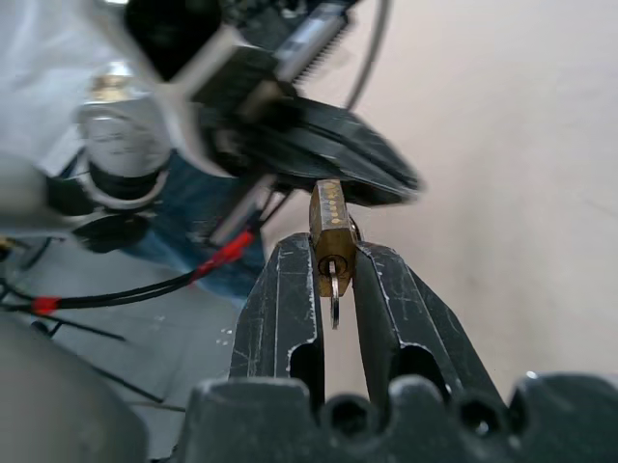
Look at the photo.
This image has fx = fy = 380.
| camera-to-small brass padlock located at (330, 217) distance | 10 centimeters |
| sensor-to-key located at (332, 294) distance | 10 centimeters |
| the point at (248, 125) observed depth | 16 centimeters |
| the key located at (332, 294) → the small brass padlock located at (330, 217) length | 2 centimeters |
